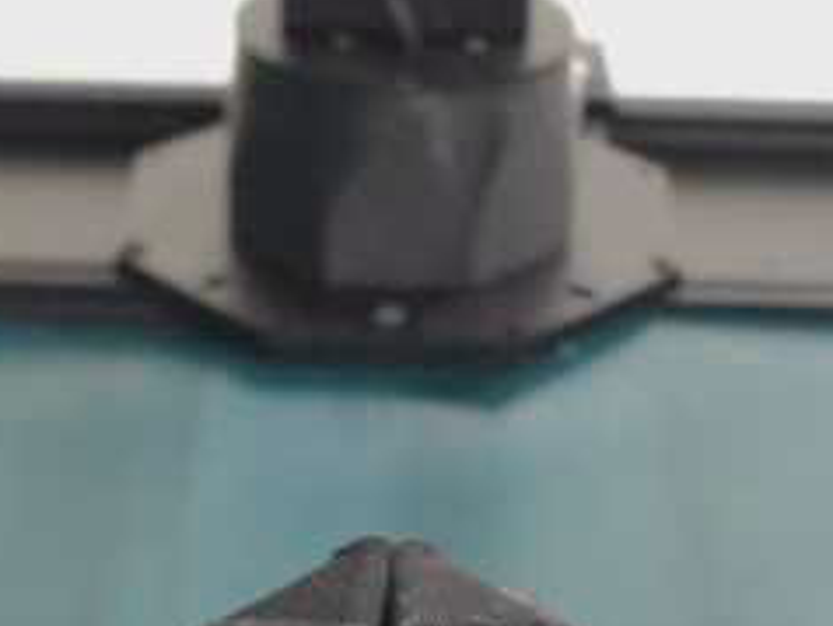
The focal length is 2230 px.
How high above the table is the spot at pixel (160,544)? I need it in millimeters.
It's 0 millimeters up.
